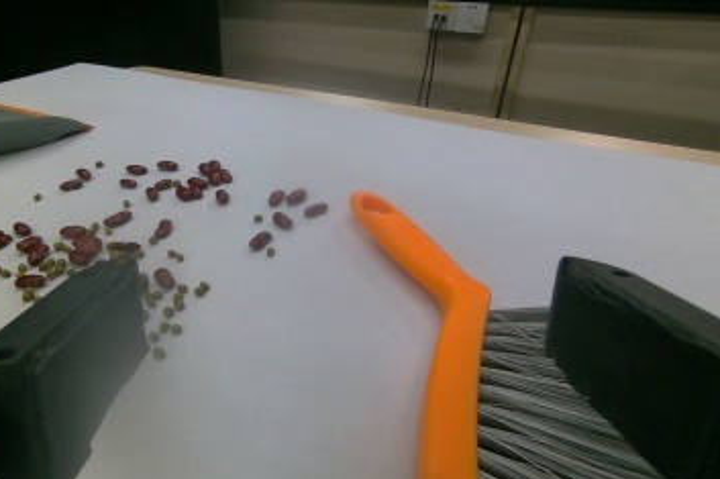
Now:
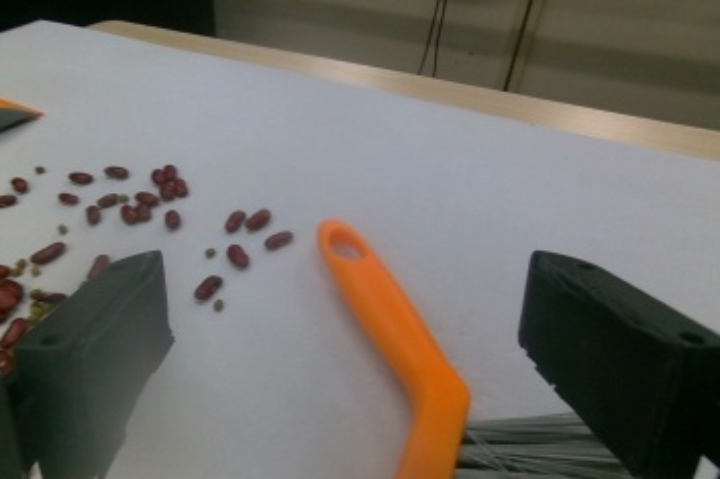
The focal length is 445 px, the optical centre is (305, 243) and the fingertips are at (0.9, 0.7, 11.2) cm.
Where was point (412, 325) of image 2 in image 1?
[438, 256]
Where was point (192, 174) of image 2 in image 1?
[233, 167]
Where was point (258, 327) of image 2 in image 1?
[306, 266]
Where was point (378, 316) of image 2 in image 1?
[409, 251]
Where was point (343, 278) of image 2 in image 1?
[376, 228]
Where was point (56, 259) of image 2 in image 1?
[124, 223]
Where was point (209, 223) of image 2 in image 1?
[254, 198]
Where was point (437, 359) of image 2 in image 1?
[462, 275]
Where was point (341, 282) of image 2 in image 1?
[375, 231]
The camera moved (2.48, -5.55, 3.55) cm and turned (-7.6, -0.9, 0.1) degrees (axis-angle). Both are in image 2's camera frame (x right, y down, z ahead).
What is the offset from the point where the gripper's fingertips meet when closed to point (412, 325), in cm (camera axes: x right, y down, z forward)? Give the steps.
Match in image 1: (438, 256)
Lens distortion: small
With the camera's turn undone = (438, 256) rotated by (7.6, 0.9, -0.1) degrees = (446, 196)
Shift in y = 196 - 325 = -129 px
Pixels from centre = 196 - 243 = -47 px
Depth = (focal length × move down - pixels from centre × move ahead) / shift = (445 × (-5.55) - (-47) × 3.55) / (-129) = (-2469.75 - (-166.85)) / (-129) = -2302.9 / (-129) = 17.9 cm
Right of the camera = (x - centre x) × depth / focal length = (412 - 305) × 17.9 / 445 = 4.3 cm
Down from the camera = (y - centre y) × depth / focal length = (325 - 243) × 17.9 / 445 = 3.3 cm
Offset = (right, down, depth) - fingertips = (4.3, 3.3, 17.9) - (0.9, 0.7, 11.2) = (3.4, 2.6, 6.7) cm
Is that point where the fingertips would close? no
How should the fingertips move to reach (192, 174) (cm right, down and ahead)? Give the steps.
Match in image 1: (233, 167)
Lens distortion: small
With the camera's turn undone = (233, 167) rotated by (7.6, 0.9, -0.1) degrees = (238, 105)
Shift in y = 105 - 174 = -69 px
Pixels from centre = 105 - 243 = -138 px
Depth = (focal length × move down - pixels from centre × move ahead) / shift = (445 × (-5.55) - (-138) × 3.55) / (-69) = (-2469.75 - (-489.9)) / (-69) = -1979.85 / (-69) = 28.7 cm
Right of the camera = (x - centre x) × depth / focal length = (192 - 305) × 28.7 / 445 = -7.3 cm
Down from the camera = (y - centre y) × depth / focal length = (174 - 243) × 28.7 / 445 = -4.5 cm
Offset = (right, down, depth) - fingertips = (-7.3, -4.5, 28.7) - (0.9, 0.7, 11.2) = (-8.2, -5.2, 17.5) cm
Is that point where the fingertips would close? no
